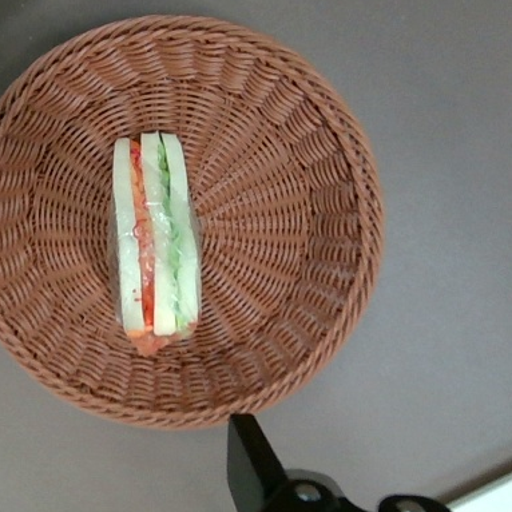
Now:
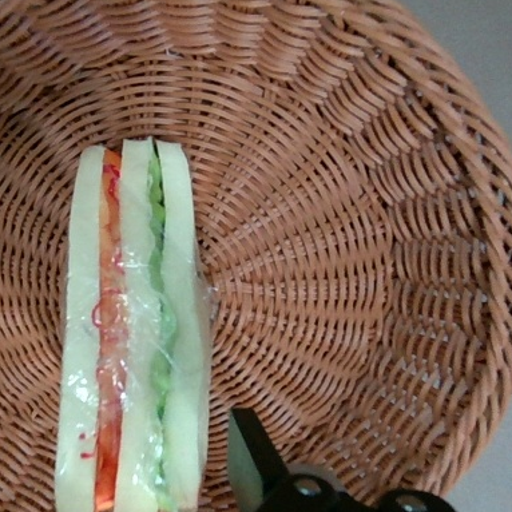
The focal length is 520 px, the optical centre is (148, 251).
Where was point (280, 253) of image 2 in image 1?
[240, 200]
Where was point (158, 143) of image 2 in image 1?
[162, 135]
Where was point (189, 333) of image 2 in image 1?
[188, 238]
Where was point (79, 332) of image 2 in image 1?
[126, 240]
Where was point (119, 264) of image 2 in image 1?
[145, 203]
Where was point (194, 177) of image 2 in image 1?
[185, 154]
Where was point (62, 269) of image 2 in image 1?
[103, 217]
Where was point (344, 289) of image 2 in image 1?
[281, 221]
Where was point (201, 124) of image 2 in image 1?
[187, 122]
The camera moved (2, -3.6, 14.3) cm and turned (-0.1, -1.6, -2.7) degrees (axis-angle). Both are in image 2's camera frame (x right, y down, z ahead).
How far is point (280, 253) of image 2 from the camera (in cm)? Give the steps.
Same point in image 1: (240, 200)
Lens distortion: small
Corrected for the turn = (240, 200) rotated by (0.1, 1.6, 2.7) degrees = (257, 204)
Shift in y = 204 - 253 = -49 px
Pixels from centre = 204 - 251 = -47 px
Depth = (focal length × move down - pixels from centre × move ahead) / shift = (520 × (-3.6) - (-47) × 14.3) / (-49) = (-1872 - (-672.1)) / (-49) = -1199.9 / (-49) = 24.5 cm
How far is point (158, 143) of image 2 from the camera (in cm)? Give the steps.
Same point in image 1: (162, 135)
Lens distortion: small
Corrected for the turn = (162, 135) rotated by (0.1, 1.6, 2.7) degrees = (182, 135)
Shift in x = 182 - 158 = 24 px
Pixels from centre = 182 - 148 = 34 px
Depth = (focal length × move right - pixels from centre × move ahead) / shift = (520 × 2 - 34 × 14.3) / 24 = (1040 - 486.2) / 24 = 553.8 / 24 = 23.1 cm
